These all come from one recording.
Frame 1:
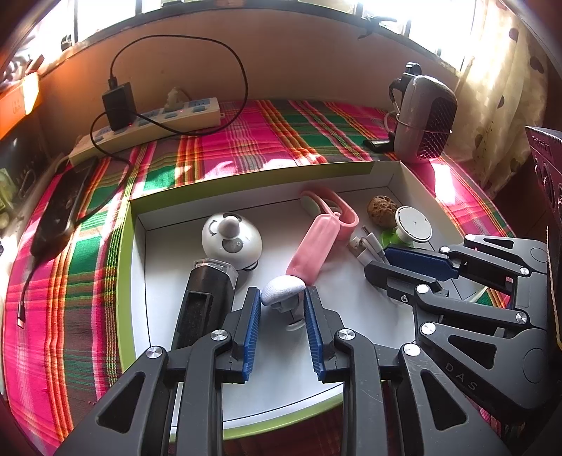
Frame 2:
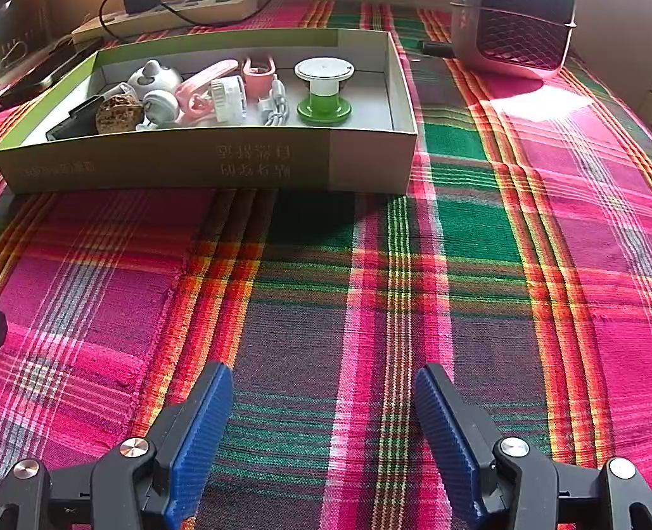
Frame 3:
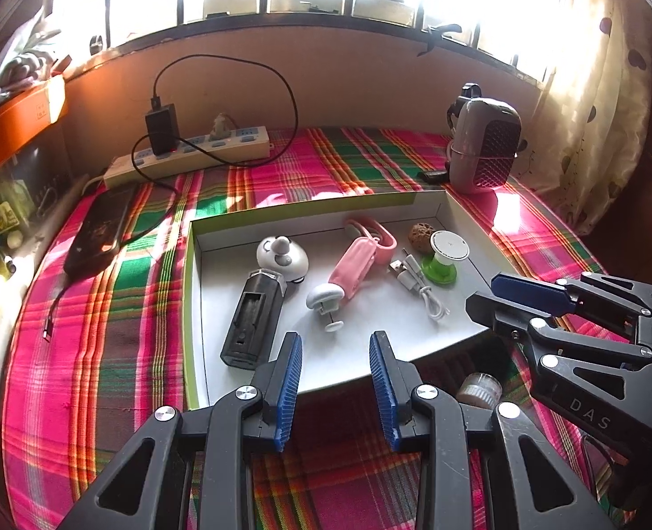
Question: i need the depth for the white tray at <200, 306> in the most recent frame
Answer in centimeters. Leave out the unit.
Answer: 18.5

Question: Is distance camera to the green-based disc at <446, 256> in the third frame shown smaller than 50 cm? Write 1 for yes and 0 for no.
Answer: 1

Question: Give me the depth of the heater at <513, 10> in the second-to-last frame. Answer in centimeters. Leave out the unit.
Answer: 24.3

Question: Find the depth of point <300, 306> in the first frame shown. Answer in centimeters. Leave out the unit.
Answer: 12.6

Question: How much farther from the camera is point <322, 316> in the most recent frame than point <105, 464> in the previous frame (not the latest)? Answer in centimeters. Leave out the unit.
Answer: 12.6

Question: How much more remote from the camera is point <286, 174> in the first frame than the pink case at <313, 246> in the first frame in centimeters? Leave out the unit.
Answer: 2.8

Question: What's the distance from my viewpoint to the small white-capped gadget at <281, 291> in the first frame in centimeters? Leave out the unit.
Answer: 10.9

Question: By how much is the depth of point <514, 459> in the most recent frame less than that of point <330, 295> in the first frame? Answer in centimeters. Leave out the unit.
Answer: 9.2

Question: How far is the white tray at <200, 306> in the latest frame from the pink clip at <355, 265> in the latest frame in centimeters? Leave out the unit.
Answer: 11.5

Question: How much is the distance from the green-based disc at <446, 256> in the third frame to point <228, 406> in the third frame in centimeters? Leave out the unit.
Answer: 17.7

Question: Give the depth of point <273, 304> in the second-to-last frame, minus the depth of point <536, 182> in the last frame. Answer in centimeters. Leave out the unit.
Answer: -42.2

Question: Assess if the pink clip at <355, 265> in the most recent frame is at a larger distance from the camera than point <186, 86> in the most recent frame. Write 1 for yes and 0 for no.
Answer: 0

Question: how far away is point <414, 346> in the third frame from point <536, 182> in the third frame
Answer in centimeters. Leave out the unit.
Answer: 70.6

